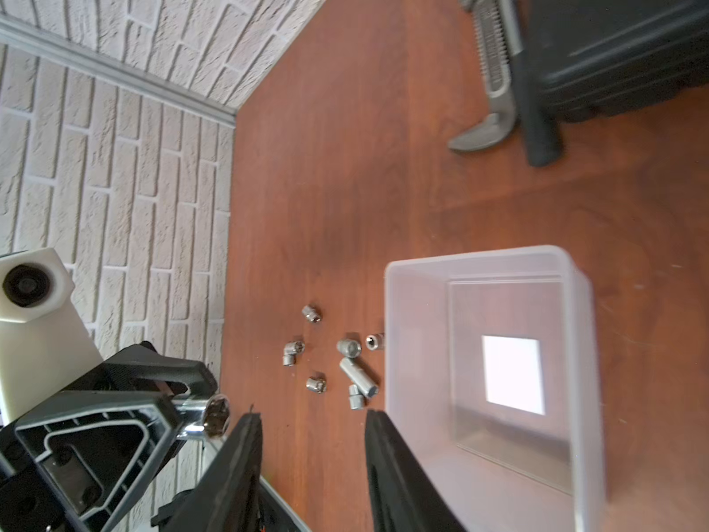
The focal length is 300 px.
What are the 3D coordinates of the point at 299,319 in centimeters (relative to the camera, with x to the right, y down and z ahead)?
(-8.5, 7.5, 44.4)

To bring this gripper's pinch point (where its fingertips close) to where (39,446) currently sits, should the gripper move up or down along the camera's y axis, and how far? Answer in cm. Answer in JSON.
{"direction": "down", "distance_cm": 3.2}

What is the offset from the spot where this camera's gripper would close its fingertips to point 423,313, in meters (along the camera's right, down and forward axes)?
(0.065, -0.014, 0.153)

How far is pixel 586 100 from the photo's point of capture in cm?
18.5

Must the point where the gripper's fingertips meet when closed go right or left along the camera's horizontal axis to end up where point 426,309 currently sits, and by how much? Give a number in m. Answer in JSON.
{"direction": "right", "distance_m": 0.068}

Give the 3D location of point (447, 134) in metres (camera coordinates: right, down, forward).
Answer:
(0.082, -0.111, 0.283)

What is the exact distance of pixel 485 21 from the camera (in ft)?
0.826

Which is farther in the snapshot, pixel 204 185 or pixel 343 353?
pixel 204 185

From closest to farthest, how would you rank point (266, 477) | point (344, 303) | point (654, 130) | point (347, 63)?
point (654, 130) < point (344, 303) < point (347, 63) < point (266, 477)

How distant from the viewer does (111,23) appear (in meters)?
0.500

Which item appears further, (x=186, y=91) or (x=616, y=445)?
(x=186, y=91)

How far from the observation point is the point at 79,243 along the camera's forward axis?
1.838 ft

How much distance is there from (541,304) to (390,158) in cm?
19.3

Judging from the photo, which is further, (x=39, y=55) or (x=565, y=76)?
(x=39, y=55)

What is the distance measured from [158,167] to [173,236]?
16.2cm

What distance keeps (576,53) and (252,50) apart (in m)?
0.618

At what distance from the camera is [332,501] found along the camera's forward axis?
36.1 cm

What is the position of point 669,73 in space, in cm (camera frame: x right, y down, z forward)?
(15.2, -8.8, 16.6)

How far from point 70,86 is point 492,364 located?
896 millimetres

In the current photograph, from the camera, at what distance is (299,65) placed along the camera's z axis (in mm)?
507

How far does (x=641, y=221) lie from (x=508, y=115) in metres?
0.104

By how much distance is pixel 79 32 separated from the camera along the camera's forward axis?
512 millimetres

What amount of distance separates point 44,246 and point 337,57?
646 millimetres

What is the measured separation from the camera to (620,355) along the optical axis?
0.192 metres

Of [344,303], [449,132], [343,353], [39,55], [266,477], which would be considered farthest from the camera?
[39,55]

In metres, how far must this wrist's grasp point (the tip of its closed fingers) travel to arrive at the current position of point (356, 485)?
0.297

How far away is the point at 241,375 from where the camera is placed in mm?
584
